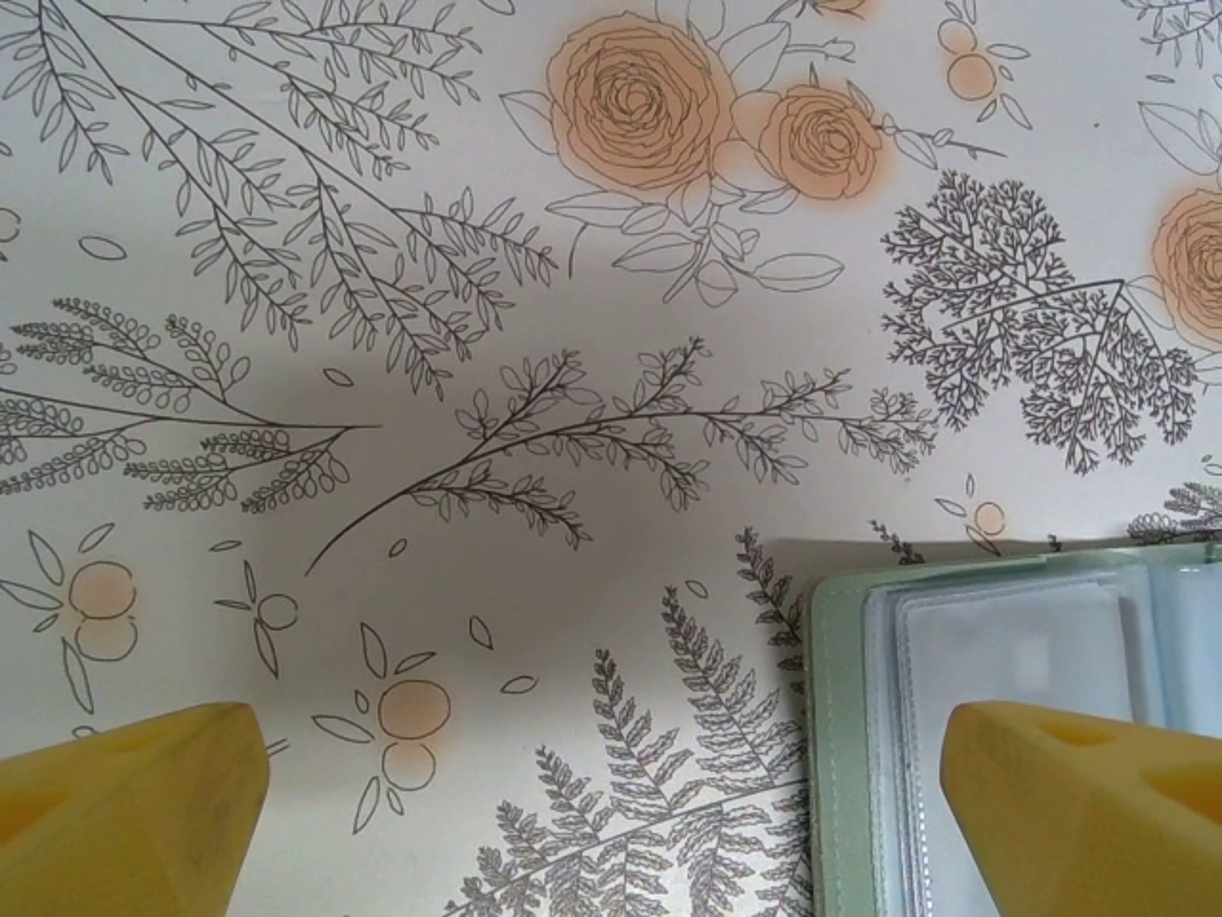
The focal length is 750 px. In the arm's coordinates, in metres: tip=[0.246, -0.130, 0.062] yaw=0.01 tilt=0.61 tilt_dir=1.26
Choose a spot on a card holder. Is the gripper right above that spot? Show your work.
Card holder: pixel (1100, 631)
Going straight down, the gripper lands at: (574, 670)
Error right in the picture ≈ 0.109 m
Error up in the picture ≈ 0.004 m
Picture right, in the arm's axes = (cos(yaw), sin(yaw)) = (cos(0.01), sin(0.01)) = (1.000, 0.010)
Picture up, in the arm's axes = (-sin(yaw), cos(yaw)) = (-0.010, 1.000)
Move = error right × picture right + error up × picture up = 0.109 × (1.000, 0.010) + 0.004 × (-0.010, 1.000) = (0.109, 0.005) m
Target = tip + move = (0.246, -0.130) + (0.109, 0.005) = (0.355, -0.125) m
Distance to move = √(0.109² + 0.005²) = 0.109 m
Lined up (within 0.02 m)? 0.109 ≥ 0.02, so no
